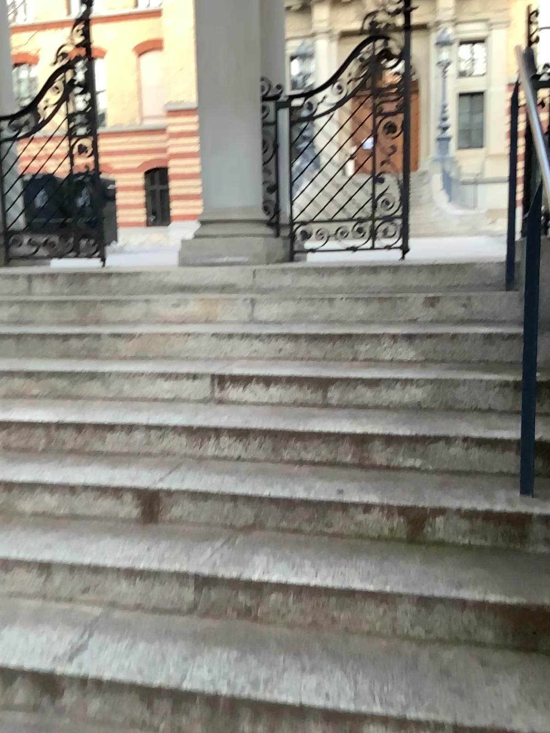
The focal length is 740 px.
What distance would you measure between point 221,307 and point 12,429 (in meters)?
1.22

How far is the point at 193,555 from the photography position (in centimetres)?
230

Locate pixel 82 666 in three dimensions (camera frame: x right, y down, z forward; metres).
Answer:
(-0.52, 0.80, 1.98)

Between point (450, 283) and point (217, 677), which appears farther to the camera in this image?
point (450, 283)

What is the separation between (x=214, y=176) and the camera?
14.8ft

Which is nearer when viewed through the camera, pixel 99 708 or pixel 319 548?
pixel 99 708

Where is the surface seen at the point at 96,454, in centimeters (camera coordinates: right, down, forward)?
(-68, 33, 280)

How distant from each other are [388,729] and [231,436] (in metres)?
1.33

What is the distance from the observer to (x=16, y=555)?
7.67 feet

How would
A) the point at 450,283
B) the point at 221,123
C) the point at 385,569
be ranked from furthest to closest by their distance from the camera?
the point at 221,123, the point at 450,283, the point at 385,569

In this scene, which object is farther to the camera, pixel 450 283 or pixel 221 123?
pixel 221 123

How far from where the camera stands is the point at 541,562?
2.16m

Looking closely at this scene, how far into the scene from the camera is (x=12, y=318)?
12.7 ft

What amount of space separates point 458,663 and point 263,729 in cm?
52

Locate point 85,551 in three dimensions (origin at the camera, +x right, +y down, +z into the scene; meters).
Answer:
(-0.60, 0.58, 2.33)

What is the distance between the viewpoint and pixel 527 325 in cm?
272

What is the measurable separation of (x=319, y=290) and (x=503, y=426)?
4.42 ft

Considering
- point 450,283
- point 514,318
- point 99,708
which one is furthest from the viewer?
point 450,283

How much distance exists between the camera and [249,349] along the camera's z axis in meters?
3.41

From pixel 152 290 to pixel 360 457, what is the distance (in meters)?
1.80

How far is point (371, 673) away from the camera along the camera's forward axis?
1879mm

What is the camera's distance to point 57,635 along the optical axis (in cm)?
206

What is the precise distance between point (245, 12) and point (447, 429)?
3.03m
